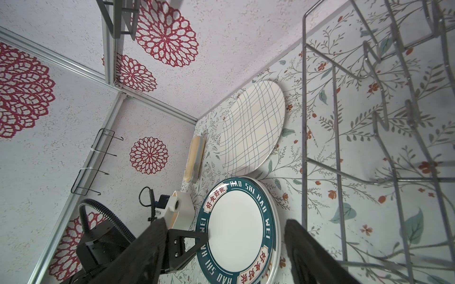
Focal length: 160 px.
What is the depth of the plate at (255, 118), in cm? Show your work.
Physical size ~ 25.8 cm
Edge pixels: (228, 172), (276, 83)
Size in pixels = sqrt((276 - 228)**2 + (172 - 83)**2) = 101 px
Distance from the camera = focal length * physical size / size in pixels = 160 * 25.8 / 101 = 40.9 cm
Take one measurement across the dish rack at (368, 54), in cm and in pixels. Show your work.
Physical size ~ 30.0 cm
Edge pixels: (378, 41), (378, 268)
Size in pixels = 268 - 41 = 227 px
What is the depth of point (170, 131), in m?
0.85
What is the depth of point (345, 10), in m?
0.33
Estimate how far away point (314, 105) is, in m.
0.31
